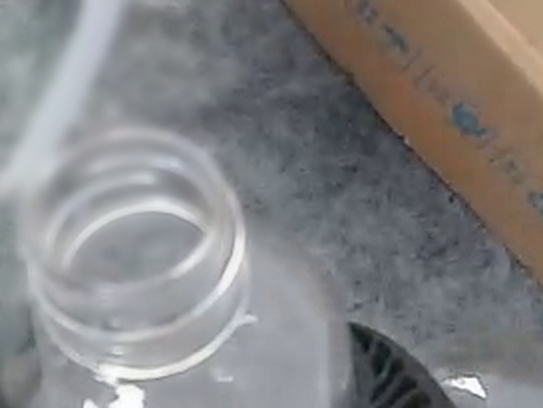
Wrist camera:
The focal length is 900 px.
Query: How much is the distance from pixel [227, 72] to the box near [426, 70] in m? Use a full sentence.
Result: Pixel [227, 72] and the box near [426, 70] sit about 0.050 m from each other.
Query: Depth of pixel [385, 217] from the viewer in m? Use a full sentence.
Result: The distance from the camera to pixel [385, 217] is 0.216 m.
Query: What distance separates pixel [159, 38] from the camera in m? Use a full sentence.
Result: The distance between the camera and pixel [159, 38] comes out to 0.217 m.
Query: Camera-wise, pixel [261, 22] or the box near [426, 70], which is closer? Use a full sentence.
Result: Of pixel [261, 22] and the box near [426, 70], nearest the camera position is the box near [426, 70].
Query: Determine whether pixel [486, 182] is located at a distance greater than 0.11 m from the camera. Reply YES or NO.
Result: YES
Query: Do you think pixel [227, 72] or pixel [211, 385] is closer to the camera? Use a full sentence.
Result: The nearer to the camera, of pixel [227, 72] and pixel [211, 385], is pixel [211, 385].
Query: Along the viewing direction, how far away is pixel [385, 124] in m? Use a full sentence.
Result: In this image, the depth of pixel [385, 124] is roughly 0.222 m.
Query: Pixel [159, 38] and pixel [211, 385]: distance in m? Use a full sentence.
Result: The actual distance between pixel [159, 38] and pixel [211, 385] is close to 0.125 m.
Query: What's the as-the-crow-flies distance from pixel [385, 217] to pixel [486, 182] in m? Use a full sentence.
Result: Taking depth into account, pixel [385, 217] and pixel [486, 182] are 0.025 m apart.
